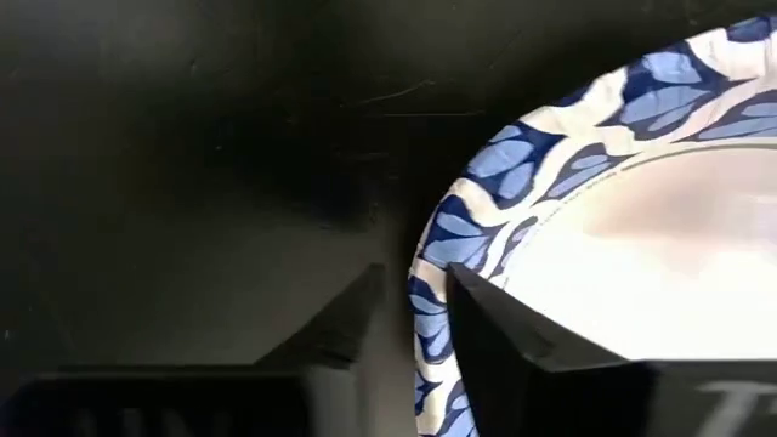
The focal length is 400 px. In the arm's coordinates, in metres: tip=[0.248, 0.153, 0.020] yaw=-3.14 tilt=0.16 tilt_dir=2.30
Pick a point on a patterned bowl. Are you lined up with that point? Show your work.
Patterned bowl: pixel (605, 211)
Going straight down, the gripper lands at: (423, 288)
Offset right in the picture ≈ 0.061 m
Offset up in the picture ≈ 0.013 m
Picture right, in the arm's axes = (cos(yaw), sin(yaw)) = (cos(-3.14), sin(-3.14)) = (-1.000, -0.002)
Picture up, in the arm's axes = (-sin(yaw), cos(yaw)) = (0.002, -1.000)
Move = offset right × picture right + offset up × picture up = 0.061 × (-1.000, -0.002) + 0.013 × (0.002, -1.000) = (-0.061, -0.013) m
Target = tip + move = (0.248, 0.153) + (-0.061, -0.013) = (0.187, 0.140) m
Length of the move = √((-0.061)² + (-0.013)²) = 0.062 m
Lined up (within 0.02 m)? 0.062 ≥ 0.02, so no
